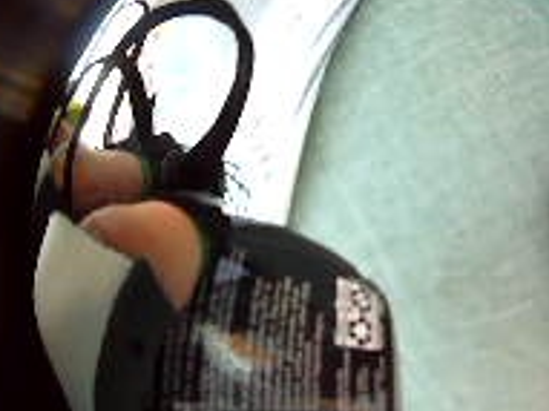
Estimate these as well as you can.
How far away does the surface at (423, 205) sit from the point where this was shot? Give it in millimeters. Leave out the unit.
107
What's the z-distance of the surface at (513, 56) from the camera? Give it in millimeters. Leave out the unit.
61
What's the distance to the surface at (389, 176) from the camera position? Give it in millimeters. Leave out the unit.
120
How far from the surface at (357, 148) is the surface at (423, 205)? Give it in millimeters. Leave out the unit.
52
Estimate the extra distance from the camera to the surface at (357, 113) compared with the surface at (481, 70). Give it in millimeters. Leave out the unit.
55
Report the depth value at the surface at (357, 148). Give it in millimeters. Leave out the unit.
132
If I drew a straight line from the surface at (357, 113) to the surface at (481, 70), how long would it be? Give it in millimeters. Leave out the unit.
76
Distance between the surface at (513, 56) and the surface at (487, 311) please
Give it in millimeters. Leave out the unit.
151
